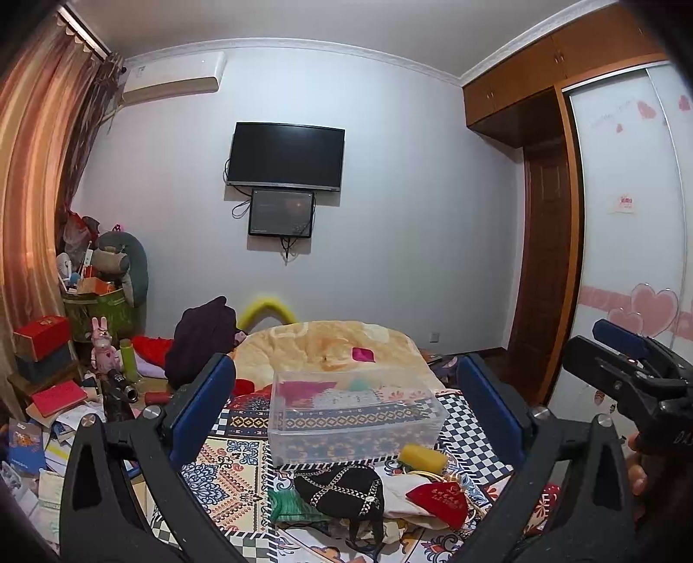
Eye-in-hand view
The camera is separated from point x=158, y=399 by 0.67 m.
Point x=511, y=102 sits 1.31 m from the camera.
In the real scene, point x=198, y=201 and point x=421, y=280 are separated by 1.69 m, point to point.
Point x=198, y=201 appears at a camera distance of 1.51 m.
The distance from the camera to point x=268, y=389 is 0.62 m.
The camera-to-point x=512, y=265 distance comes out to 2.18 m.
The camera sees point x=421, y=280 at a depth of 1.95 m.
